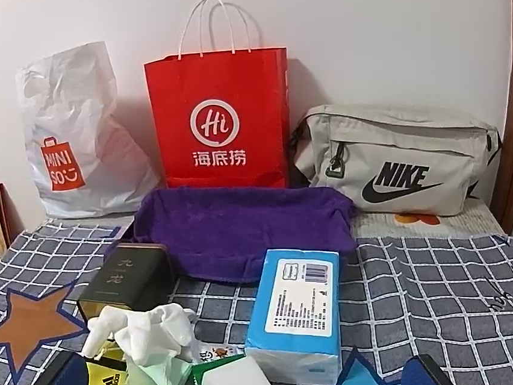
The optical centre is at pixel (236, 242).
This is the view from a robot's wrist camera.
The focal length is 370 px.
What is the camera-relative position of the blue tissue pack, in cm, with the axes x right, y down, z forward?
=> 4.4, 8.4, 34.1
